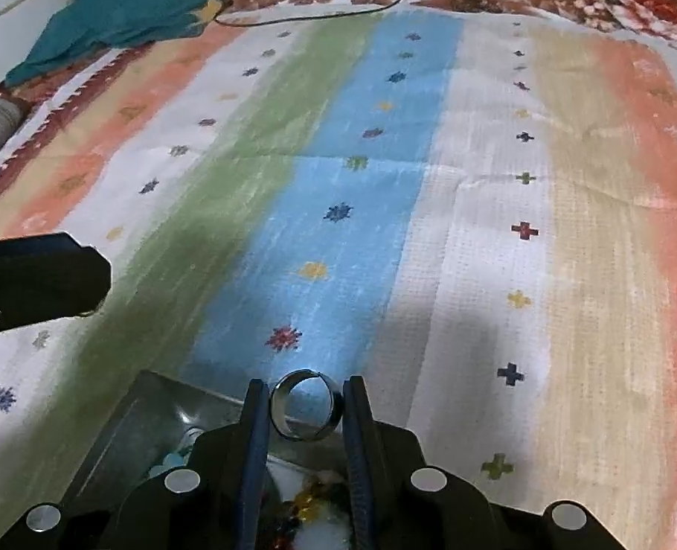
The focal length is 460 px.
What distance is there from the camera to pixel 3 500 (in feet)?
0.699

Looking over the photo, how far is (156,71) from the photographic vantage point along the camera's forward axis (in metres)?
0.607

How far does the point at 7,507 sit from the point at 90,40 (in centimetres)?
84.7

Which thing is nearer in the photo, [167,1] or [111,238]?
[111,238]

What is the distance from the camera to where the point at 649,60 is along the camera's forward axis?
0.481 metres

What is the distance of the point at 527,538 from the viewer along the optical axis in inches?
2.61

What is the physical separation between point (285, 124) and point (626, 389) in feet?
1.262

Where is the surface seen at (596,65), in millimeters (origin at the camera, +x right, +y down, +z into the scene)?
(333, -269, 475)

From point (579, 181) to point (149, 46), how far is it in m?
0.723

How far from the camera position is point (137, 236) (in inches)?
14.29

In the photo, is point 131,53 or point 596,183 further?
point 131,53

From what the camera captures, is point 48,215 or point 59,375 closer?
point 59,375

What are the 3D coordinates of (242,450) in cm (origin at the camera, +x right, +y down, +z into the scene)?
(-1.9, 3.6, 8.7)

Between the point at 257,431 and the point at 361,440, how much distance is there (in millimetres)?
23

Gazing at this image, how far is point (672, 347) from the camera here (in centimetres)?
23.9

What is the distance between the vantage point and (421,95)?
1.488 feet

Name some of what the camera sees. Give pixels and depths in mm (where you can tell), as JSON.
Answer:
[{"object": "metal tray", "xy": [143, 432], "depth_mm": 208}, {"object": "silver band ring", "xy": [304, 407]}]

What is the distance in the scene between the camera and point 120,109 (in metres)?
0.541
